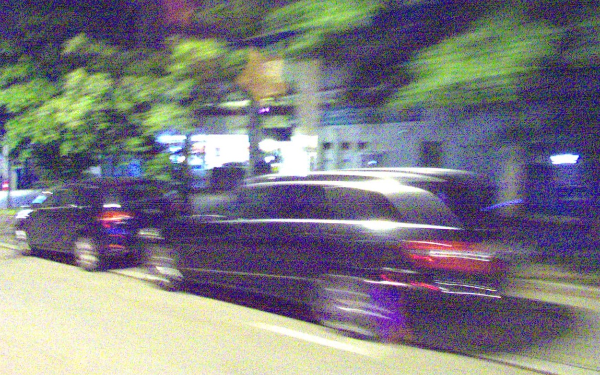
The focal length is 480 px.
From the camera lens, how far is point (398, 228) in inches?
167

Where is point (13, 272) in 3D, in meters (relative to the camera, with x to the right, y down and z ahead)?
(-8.31, 2.39, 13.42)

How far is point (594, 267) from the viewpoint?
666 centimetres

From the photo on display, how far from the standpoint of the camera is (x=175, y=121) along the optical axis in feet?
32.3

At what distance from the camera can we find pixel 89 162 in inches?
617

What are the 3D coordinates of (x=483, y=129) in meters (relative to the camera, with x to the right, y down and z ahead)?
(7.42, -2.31, 19.97)

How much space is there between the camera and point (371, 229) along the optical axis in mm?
4317

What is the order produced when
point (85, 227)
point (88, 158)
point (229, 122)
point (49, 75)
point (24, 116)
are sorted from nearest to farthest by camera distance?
point (85, 227) → point (24, 116) → point (88, 158) → point (49, 75) → point (229, 122)

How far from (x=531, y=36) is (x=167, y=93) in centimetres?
748

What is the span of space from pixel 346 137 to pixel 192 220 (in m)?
18.9

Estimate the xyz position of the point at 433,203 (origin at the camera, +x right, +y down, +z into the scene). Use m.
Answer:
(1.13, 0.13, 4.17)

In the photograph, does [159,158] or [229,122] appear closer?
[159,158]

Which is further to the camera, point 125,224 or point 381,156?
point 381,156

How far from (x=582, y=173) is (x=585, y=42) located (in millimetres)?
14758

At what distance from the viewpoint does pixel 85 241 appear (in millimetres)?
7544

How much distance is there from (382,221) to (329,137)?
20785mm

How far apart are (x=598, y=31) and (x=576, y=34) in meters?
0.27

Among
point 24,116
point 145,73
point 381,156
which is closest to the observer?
point 145,73

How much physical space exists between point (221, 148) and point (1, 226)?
28.5 feet

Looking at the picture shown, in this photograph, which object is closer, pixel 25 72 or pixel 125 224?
pixel 125 224

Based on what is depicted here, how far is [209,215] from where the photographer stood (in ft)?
20.2

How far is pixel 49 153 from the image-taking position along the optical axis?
15789 millimetres

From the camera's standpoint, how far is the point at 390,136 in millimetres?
22629
